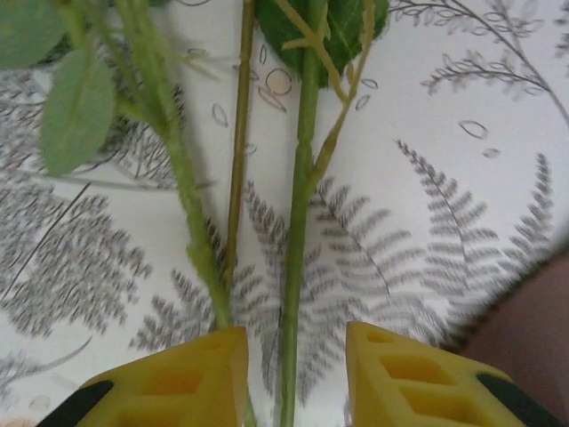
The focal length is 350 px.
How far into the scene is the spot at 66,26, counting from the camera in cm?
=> around 9.1 centimeters
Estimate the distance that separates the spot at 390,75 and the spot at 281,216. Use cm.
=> around 5.2 centimeters
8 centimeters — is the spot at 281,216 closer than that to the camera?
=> nope
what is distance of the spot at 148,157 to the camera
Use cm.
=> around 10.4 centimeters
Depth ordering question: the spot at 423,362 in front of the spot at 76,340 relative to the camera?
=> yep
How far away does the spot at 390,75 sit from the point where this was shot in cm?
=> around 9.8 centimeters
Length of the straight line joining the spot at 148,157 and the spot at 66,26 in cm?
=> around 3.9 centimeters
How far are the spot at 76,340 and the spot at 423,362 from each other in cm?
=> around 11.4 centimeters
